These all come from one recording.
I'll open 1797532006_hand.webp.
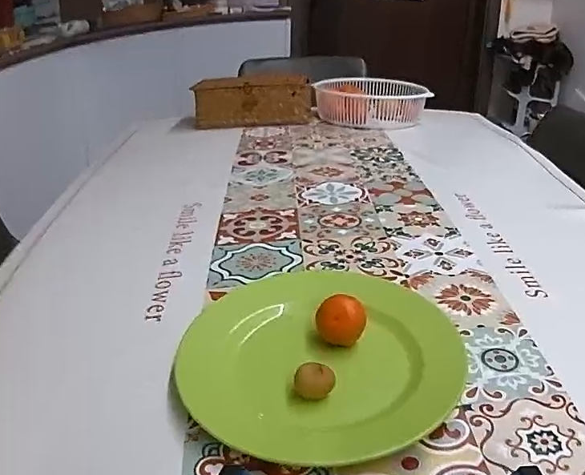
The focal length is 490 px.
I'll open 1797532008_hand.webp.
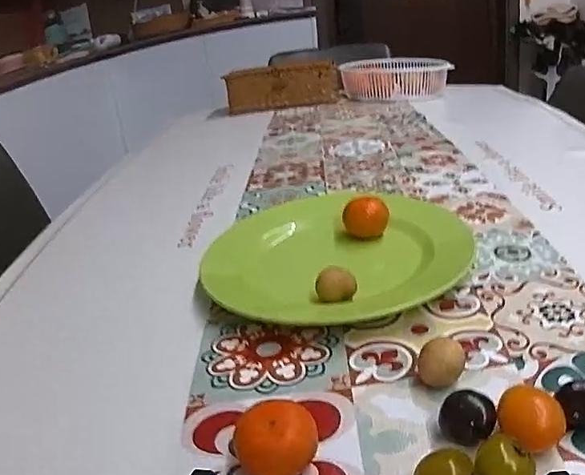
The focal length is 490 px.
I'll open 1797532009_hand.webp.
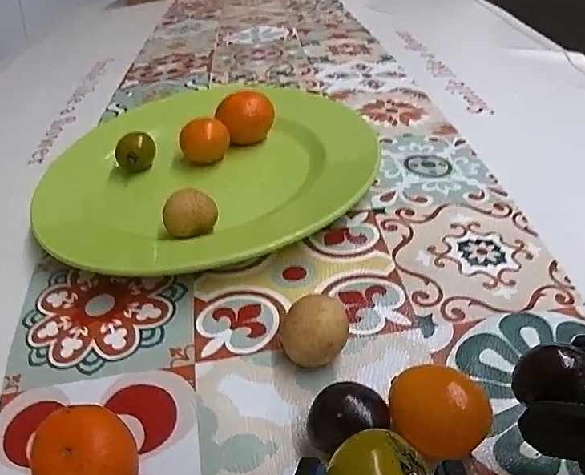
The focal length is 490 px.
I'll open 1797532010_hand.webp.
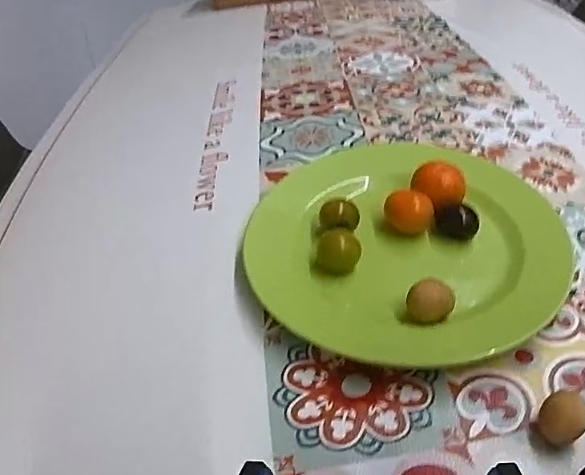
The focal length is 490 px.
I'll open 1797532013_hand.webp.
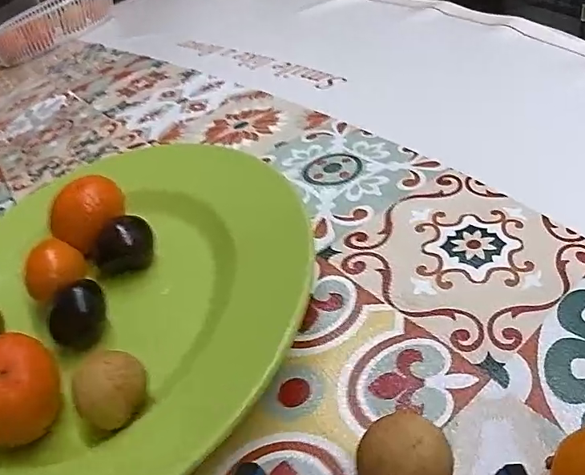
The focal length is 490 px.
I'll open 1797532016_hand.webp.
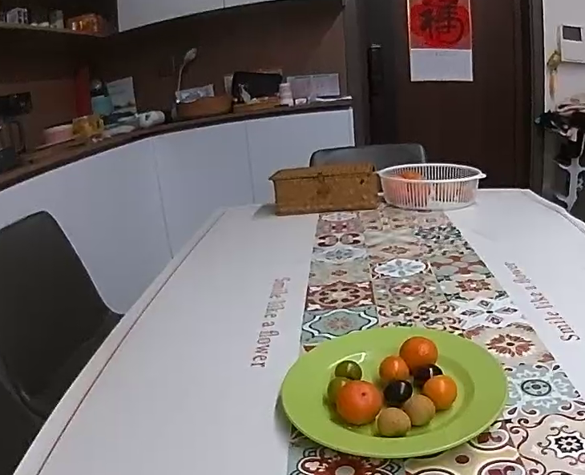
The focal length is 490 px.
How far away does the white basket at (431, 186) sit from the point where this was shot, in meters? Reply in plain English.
From the viewpoint of this photo, the white basket at (431, 186) is 1.117 m away.

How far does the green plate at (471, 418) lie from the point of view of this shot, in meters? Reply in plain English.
The camera's distance to the green plate at (471, 418) comes out to 0.387 m.

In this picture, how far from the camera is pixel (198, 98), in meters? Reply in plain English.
Relative to the camera, pixel (198, 98) sits at a depth of 2.332 m.

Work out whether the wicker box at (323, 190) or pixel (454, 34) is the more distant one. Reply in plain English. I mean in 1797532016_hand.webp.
From the camera's viewpoint, the farther of the wicker box at (323, 190) and pixel (454, 34) is pixel (454, 34).

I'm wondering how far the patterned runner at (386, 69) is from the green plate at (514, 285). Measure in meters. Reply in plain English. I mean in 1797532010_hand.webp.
In the real scene, the green plate at (514, 285) and the patterned runner at (386, 69) are separated by 0.393 m, point to point.

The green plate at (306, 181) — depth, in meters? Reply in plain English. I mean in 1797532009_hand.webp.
The camera's distance to the green plate at (306, 181) comes out to 0.295 m.

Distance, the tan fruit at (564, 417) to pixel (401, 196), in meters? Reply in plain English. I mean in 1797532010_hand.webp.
The actual distance between the tan fruit at (564, 417) and pixel (401, 196) is close to 0.181 m.

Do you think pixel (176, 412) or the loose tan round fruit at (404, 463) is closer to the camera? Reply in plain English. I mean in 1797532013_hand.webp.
Of pixel (176, 412) and the loose tan round fruit at (404, 463), the shallower in depth is the loose tan round fruit at (404, 463).

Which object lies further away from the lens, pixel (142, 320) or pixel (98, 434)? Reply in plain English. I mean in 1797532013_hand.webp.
Of pixel (142, 320) and pixel (98, 434), the one sitting further away is pixel (142, 320).

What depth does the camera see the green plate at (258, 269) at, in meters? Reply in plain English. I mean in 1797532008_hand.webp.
As far as I can tell, the green plate at (258, 269) is 0.406 m from the camera.

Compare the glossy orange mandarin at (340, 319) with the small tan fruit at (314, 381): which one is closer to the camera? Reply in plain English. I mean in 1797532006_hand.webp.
Looking at the glossy orange mandarin at (340, 319) and the small tan fruit at (314, 381), what sits nearer the lens is the small tan fruit.

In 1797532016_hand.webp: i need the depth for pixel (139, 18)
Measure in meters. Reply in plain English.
Relative to the camera, pixel (139, 18) sits at a depth of 2.027 m.

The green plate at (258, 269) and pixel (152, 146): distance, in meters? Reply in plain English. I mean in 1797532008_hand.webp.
distance from the green plate at (258, 269) to pixel (152, 146) is roughly 0.684 m

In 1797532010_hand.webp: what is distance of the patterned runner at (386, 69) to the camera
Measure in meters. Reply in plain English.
The picture puts the patterned runner at (386, 69) at a depth of 0.593 m.

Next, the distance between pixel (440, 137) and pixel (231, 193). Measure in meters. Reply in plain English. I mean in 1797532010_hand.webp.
The actual distance between pixel (440, 137) and pixel (231, 193) is close to 0.199 m.

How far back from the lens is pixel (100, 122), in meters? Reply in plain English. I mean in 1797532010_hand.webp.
The picture puts pixel (100, 122) at a depth of 0.589 m.

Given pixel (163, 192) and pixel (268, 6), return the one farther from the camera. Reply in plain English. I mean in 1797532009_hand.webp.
Ranking pixel (163, 192) and pixel (268, 6) by depth, the farther comes out as pixel (268, 6).

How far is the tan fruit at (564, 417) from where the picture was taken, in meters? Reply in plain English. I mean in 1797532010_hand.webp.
Measured from the camera, the tan fruit at (564, 417) is 0.202 m away.

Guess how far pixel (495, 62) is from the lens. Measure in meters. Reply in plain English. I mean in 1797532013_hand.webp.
Pixel (495, 62) lies at roughly 0.368 m from the camera.

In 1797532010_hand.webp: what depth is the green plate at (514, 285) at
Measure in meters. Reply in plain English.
The depth of the green plate at (514, 285) is 0.285 m.

